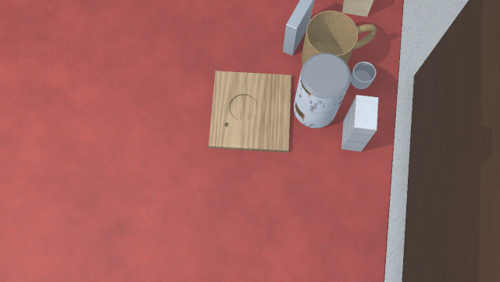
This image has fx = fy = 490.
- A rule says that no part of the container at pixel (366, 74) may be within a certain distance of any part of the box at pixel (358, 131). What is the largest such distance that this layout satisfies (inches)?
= 2.1
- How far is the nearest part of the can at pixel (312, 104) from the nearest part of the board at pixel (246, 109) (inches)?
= 0.2
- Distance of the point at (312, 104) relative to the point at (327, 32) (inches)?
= 6.4
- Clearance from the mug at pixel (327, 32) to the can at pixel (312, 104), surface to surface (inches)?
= 0.5
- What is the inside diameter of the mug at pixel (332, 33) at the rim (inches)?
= 2.8
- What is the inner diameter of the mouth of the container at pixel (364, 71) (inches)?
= 1.2
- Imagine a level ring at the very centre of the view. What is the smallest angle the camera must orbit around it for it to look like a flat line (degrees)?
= 72
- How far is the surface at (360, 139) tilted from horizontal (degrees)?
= 90
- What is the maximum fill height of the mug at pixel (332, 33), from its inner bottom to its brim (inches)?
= 3.3
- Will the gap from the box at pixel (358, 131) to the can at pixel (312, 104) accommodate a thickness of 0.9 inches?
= no
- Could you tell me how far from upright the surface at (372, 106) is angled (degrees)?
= 90
